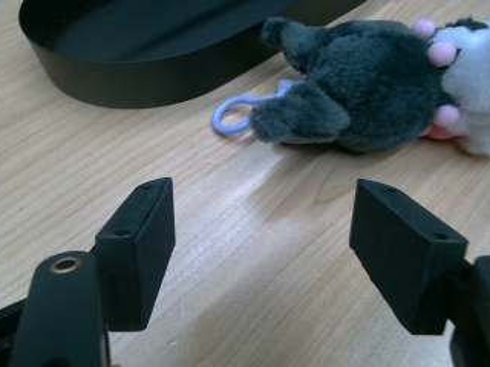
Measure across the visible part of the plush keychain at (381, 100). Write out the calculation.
Physical size ≈ 5.8 cm
Endpoints: (381, 22), (381, 149)
Size in the image = 149 − 22 = 127 px
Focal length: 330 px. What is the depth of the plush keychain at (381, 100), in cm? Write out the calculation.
Depth = focal length × physical size ÷ size in the image = 330 × 5.8 ÷ 127 = 15.1 cm
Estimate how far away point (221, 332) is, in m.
0.120
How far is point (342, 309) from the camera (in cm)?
12.3
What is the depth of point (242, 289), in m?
0.129
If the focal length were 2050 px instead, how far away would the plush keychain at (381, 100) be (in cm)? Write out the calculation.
Depth = focal length × physical size ÷ size in the image = 2050 × 5.8 ÷ 127 = 93.6 cm
